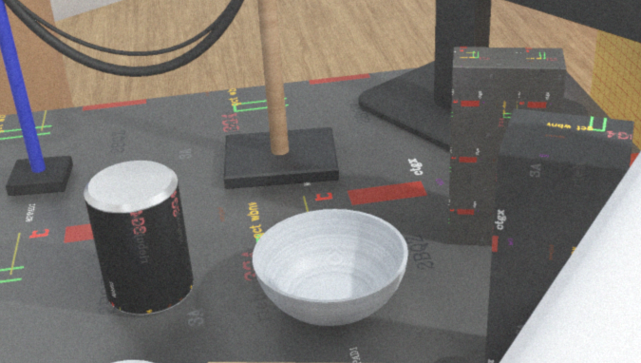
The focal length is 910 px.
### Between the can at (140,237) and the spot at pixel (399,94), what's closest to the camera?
the can at (140,237)

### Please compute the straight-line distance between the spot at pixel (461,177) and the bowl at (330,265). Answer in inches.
5.3 in

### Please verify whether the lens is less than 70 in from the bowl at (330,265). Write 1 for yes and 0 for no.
1

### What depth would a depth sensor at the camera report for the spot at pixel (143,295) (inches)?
28.9 in

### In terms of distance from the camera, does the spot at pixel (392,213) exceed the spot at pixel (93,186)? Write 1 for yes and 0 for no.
1

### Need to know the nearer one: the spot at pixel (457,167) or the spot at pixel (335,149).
the spot at pixel (457,167)

